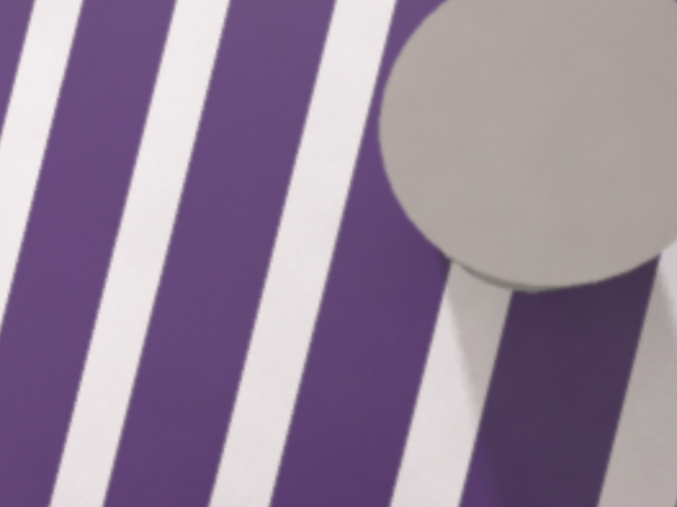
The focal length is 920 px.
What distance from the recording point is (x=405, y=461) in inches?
5.19

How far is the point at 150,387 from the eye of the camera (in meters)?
0.14

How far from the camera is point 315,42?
13.6cm

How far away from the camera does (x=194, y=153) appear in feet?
0.46

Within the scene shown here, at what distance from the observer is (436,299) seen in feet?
0.43

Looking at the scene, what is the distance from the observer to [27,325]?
142 millimetres

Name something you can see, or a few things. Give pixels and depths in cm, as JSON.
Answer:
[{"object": "cylinder", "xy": [557, 124], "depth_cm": 7.6}]
